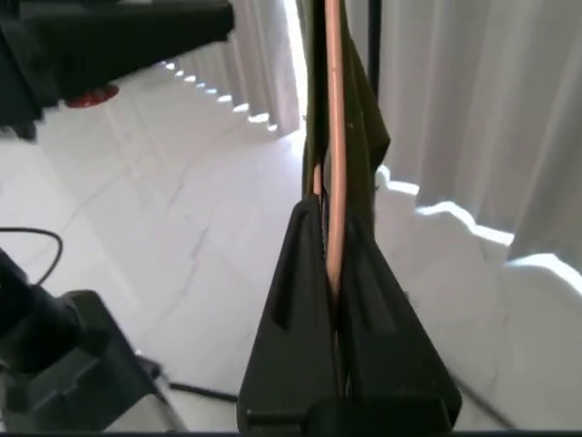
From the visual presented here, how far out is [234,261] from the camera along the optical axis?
5.121 feet

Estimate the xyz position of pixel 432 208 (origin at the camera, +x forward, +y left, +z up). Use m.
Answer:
(1.617, -0.584, 0.043)

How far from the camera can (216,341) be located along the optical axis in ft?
4.294

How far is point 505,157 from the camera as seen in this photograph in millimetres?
1272

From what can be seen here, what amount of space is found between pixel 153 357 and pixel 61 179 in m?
1.372

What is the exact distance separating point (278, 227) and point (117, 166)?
109.2cm

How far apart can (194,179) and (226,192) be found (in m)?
0.220

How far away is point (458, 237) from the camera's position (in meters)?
1.502

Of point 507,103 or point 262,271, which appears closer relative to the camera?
point 507,103

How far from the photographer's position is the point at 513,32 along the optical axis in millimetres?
1055

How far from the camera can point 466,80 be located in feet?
4.104

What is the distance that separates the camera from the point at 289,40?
185.0cm

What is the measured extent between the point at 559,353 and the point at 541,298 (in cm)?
19.4

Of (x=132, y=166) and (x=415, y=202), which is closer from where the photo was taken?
(x=415, y=202)

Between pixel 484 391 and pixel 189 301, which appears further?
pixel 189 301

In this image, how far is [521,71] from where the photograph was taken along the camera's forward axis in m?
1.088

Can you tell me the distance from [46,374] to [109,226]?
1.468 metres

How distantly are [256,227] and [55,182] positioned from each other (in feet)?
4.146

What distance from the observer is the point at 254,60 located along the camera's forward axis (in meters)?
2.102

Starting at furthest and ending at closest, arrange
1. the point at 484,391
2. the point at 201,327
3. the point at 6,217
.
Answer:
the point at 6,217 > the point at 201,327 > the point at 484,391

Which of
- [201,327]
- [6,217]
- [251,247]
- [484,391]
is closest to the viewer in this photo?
[484,391]

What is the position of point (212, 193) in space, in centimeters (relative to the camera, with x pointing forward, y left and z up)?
(189.3, 37.6, 12.1)

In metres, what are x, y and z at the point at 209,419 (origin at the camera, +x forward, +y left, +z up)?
(1.124, 0.236, -0.580)
